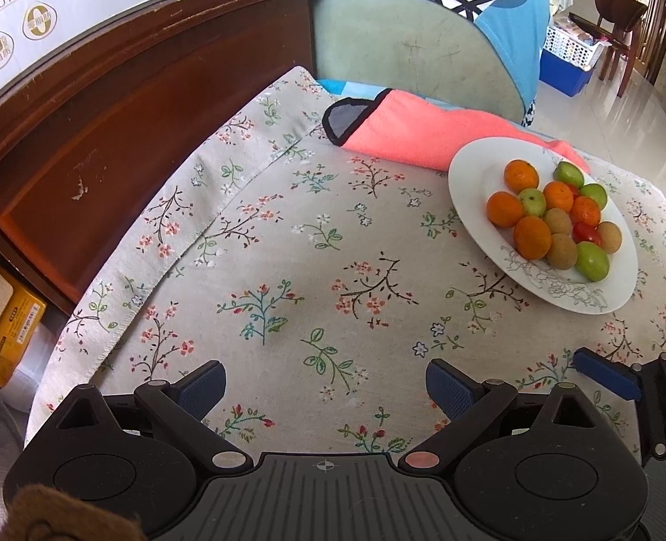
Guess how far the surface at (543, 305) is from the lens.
206 millimetres
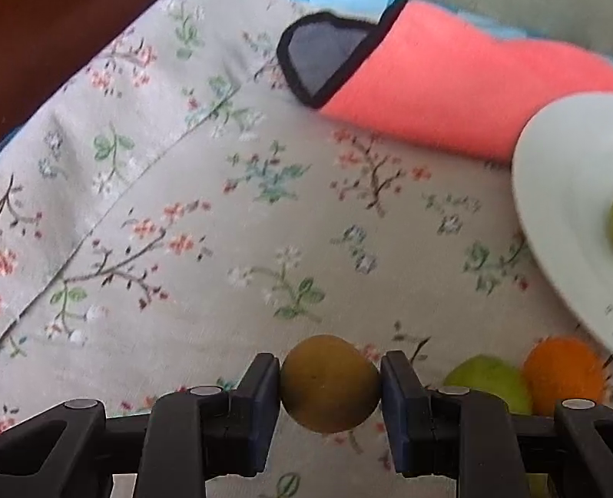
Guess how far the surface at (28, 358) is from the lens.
208 millimetres
